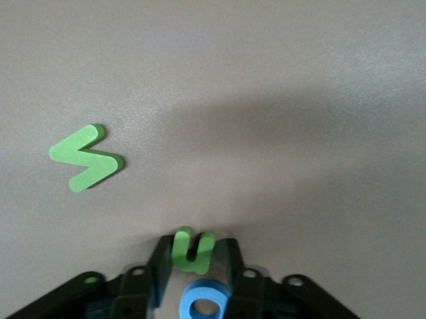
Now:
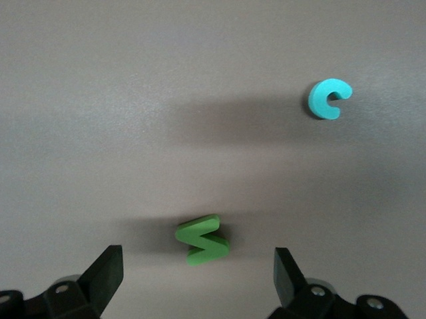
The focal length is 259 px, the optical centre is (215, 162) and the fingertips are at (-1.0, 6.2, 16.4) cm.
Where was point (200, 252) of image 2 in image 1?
[83, 171]
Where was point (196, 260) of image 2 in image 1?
[81, 183]
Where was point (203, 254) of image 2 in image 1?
[87, 174]
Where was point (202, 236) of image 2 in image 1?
[81, 150]
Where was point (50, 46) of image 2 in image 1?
out of view
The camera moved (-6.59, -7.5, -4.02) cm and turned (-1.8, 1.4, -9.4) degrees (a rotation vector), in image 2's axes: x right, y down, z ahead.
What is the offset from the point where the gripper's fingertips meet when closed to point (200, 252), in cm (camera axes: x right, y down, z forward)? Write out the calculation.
In image 1: (83, 171)
Lens distortion: small
Corrected for the turn = (83, 171) rotated by (1.8, -1.4, 9.4) degrees = (76, 140)
Parallax in x = 76 - 200 = -124 px
Pixels from centre = 76 - 215 = -139 px
Depth = (focal length * move right - pixels from centre * move ahead) / parallax = (259 * (-6.59) - (-139) * (-4.02)) / (-124) = (-1706.81 - 558.78) / (-124) = -2265.59 / (-124) = 18.3 cm
Right of the camera = (x - centre x) * depth / focal length = (200 - 215) * 18.3 / 259 = -1.1 cm
Down from the camera = (y - centre y) * depth / focal length = (252 - 162) * 18.3 / 259 = 6.4 cm
Offset = (right, down, depth) - fingertips = (-1.1, 6.4, 18.3) - (-1.0, 6.2, 16.4) = (-0.1, 0.2, 1.9) cm
Between the fingers? no
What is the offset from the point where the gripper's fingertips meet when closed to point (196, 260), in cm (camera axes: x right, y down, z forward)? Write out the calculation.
In image 1: (81, 183)
Lens distortion: small
Corrected for the turn = (81, 183) rotated by (1.8, -1.4, 9.4) degrees = (72, 152)
Parallax in x = 72 - 196 = -124 px
Pixels from centre = 72 - 215 = -143 px
Depth = (focal length * move right - pixels from centre * move ahead) / parallax = (259 * (-6.59) - (-143) * (-4.02)) / (-124) = (-1706.81 - 574.86) / (-124) = -2281.67 / (-124) = 18.4 cm
Right of the camera = (x - centre x) * depth / focal length = (196 - 215) * 18.4 / 259 = -1.3 cm
Down from the camera = (y - centre y) * depth / focal length = (260 - 162) * 18.4 / 259 = 7.0 cm
Offset = (right, down, depth) - fingertips = (-1.3, 7.0, 18.4) - (-1.0, 6.2, 16.4) = (-0.3, 0.8, 2.0) cm
Between the fingers? no
